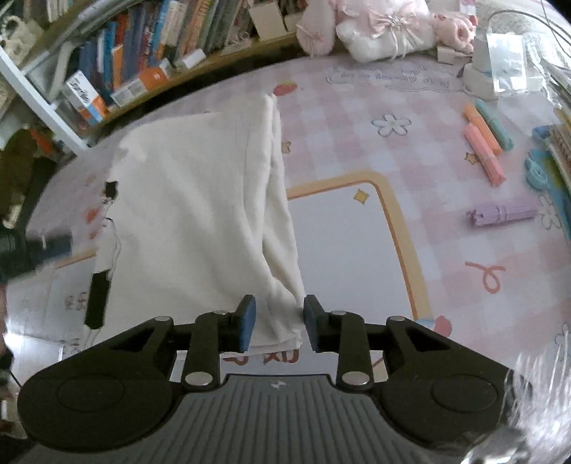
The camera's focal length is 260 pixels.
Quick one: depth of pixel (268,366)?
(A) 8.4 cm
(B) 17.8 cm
(B)
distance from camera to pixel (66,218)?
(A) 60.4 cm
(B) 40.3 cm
(B)
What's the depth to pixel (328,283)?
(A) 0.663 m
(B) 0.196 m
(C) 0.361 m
(B)
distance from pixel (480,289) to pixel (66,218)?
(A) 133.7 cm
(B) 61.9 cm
(B)
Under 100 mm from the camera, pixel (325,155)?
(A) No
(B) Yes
(A)
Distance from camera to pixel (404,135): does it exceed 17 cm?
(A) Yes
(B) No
(A)
